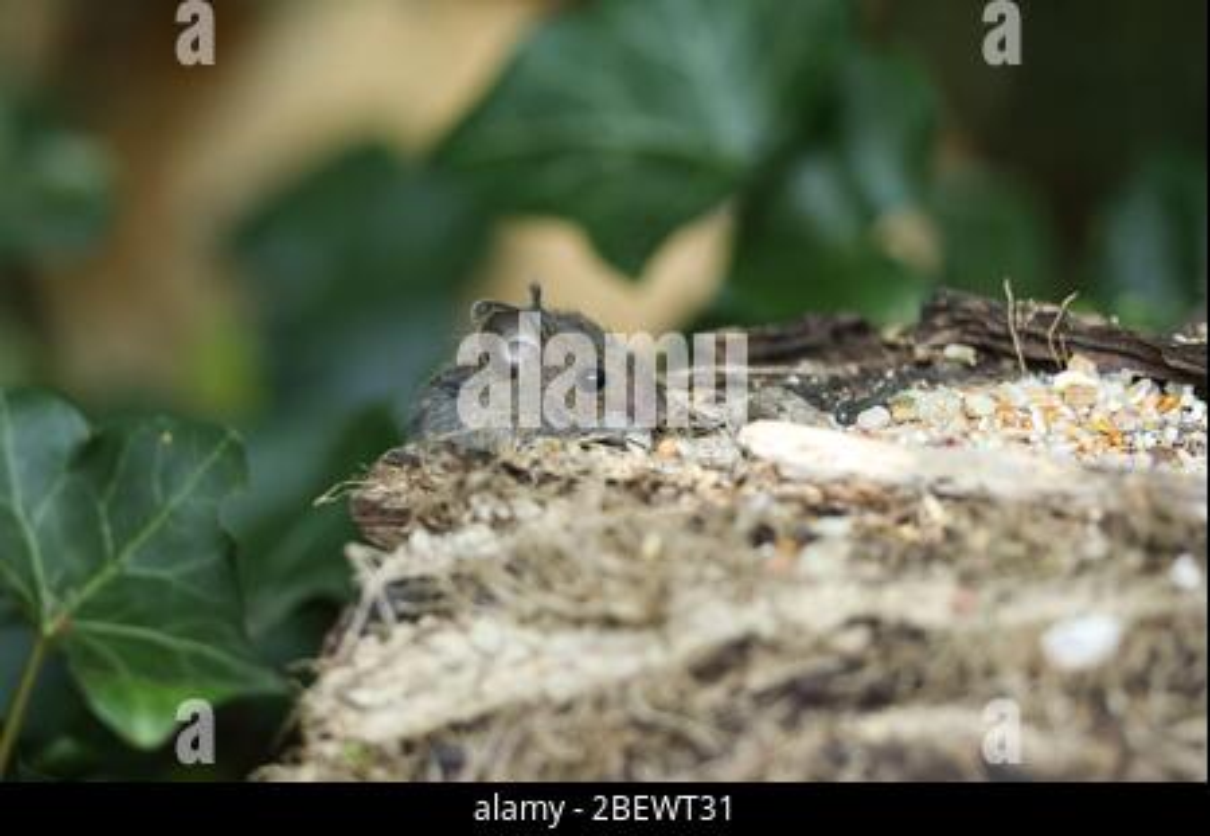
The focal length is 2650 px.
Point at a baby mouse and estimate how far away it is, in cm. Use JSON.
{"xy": [517, 353], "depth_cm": 33.5}
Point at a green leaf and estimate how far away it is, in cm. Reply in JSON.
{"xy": [842, 205], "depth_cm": 52.7}
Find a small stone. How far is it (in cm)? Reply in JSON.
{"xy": [1082, 641], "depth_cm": 28.4}
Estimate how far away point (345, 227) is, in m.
0.706
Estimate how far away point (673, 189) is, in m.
0.489
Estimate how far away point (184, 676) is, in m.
0.342
